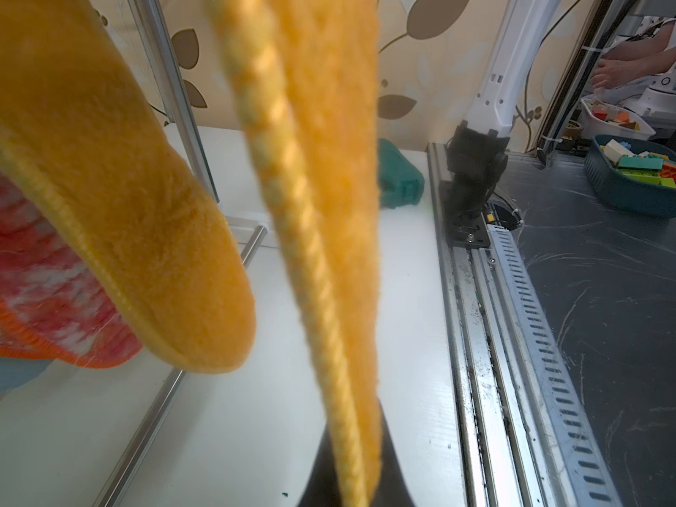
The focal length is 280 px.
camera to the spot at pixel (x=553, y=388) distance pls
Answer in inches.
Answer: 11.6
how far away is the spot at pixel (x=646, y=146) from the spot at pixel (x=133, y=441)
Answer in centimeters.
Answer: 105.4
